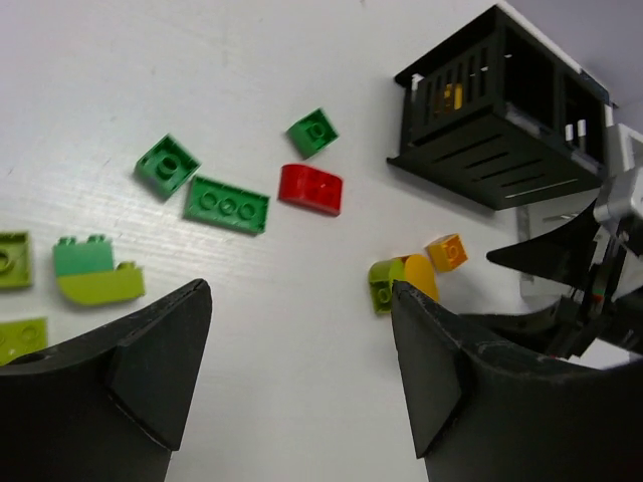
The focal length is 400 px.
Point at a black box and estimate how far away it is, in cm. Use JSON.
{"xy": [492, 100], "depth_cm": 31.7}
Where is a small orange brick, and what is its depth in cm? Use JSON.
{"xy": [447, 253], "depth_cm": 42.2}
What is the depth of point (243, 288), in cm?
31.9
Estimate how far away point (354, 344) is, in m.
0.37
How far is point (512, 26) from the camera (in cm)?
34.1
